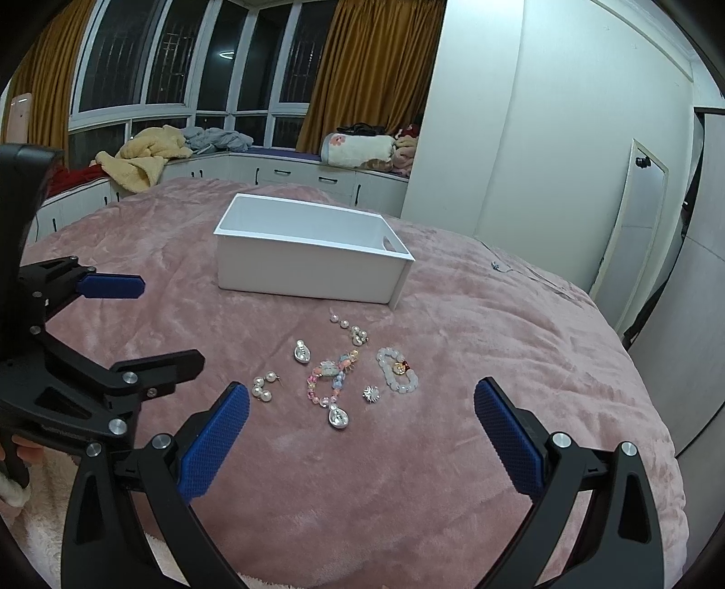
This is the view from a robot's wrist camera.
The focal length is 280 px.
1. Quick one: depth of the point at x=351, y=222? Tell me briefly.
Depth: 530 millimeters.
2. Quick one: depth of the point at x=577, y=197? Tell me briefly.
Depth: 1066 millimeters.
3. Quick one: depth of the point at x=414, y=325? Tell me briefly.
Depth: 425 millimeters.
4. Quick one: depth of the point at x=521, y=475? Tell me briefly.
Depth: 64 millimeters.
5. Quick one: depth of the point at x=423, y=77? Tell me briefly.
Depth: 1545 millimeters.
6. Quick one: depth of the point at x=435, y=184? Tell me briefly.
Depth: 1241 millimeters.
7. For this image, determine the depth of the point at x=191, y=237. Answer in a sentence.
That's 439 millimeters.
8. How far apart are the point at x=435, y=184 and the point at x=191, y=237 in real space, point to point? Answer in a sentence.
They're about 1140 millimeters apart.
